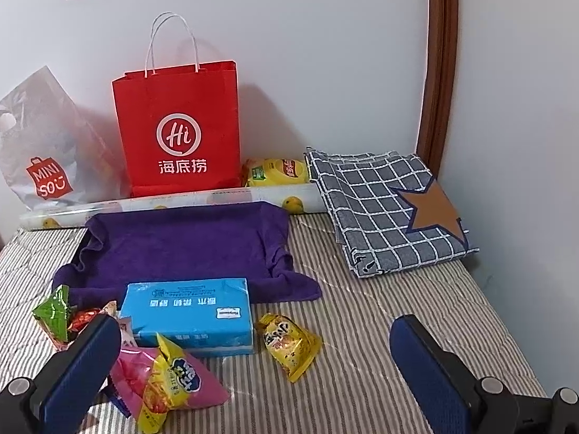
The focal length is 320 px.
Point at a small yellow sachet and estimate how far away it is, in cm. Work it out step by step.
Position in the image: (288, 343)
Edges: (274, 360), (297, 323)
Size in pixels = √((297 − 274)² + (360 − 323)²) = 44 px
True size ≈ 5.0 cm
Depth = focal length × true size ÷ size in pixels = 320 × 5.0 ÷ 44 = 36.4 cm
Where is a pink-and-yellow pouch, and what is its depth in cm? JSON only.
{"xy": [167, 382], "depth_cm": 27.6}
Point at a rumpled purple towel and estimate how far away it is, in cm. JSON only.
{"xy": [183, 251], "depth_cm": 52.8}
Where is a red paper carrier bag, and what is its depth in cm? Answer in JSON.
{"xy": [178, 128], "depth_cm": 56.2}
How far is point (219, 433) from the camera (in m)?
0.283
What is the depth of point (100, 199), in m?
0.603
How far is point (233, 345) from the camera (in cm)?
35.2
